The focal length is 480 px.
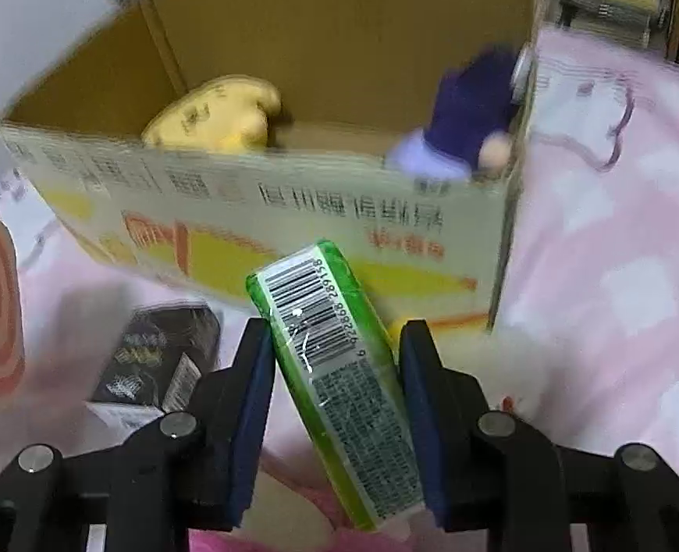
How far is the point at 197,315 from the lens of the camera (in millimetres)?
219

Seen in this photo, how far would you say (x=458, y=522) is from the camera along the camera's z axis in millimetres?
68

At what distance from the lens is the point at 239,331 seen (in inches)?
9.22

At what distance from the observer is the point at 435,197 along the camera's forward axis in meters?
0.12

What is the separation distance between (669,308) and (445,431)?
0.18 m

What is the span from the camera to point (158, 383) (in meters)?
0.19

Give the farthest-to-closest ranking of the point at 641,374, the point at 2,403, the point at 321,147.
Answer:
the point at 321,147 → the point at 641,374 → the point at 2,403

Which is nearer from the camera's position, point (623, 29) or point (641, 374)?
point (641, 374)

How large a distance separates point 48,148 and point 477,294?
0.18 meters

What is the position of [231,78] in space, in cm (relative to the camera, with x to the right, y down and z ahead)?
(-7.2, -12.8, 29.2)

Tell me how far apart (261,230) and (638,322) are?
0.17 metres

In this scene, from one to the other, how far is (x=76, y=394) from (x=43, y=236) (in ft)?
0.47

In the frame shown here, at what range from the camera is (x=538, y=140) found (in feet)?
0.90

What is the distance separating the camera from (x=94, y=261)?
0.28 metres

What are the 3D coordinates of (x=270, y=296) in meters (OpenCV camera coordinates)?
(-0.018, 0.005, 0.123)

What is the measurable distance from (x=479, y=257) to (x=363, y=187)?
0.04 meters

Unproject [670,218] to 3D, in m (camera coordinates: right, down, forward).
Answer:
(0.185, -0.026, 0.222)

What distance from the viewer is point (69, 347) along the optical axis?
0.796ft

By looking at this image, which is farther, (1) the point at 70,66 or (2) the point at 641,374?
(1) the point at 70,66

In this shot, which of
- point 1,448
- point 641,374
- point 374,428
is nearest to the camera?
point 374,428

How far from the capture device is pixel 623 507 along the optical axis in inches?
2.31

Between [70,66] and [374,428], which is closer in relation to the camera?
[374,428]

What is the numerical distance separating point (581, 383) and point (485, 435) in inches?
5.43
